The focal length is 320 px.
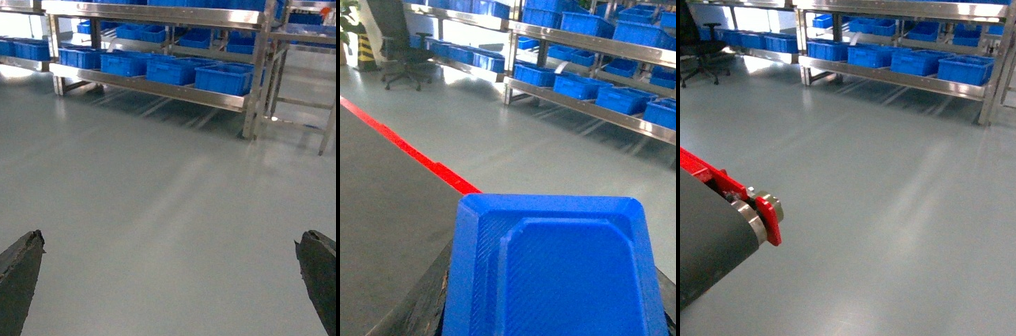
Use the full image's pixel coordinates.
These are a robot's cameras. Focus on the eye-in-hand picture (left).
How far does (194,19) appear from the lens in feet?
6.95

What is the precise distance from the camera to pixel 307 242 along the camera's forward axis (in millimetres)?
100

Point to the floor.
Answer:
(142, 170)

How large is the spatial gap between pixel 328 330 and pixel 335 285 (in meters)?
0.01

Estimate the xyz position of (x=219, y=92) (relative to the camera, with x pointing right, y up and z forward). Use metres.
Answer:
(0.360, 0.539, 2.287)

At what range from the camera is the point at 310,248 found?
9.8 cm

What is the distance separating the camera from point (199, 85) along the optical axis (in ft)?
7.68

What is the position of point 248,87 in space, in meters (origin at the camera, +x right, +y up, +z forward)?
(0.590, 0.596, 2.396)

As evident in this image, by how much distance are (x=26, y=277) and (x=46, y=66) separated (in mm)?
3225

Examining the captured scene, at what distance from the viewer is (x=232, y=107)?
227.0 cm

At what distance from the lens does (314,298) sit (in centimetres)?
9.6

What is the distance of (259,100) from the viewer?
2463mm

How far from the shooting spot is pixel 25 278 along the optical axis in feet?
0.27

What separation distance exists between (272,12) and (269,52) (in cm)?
26.1
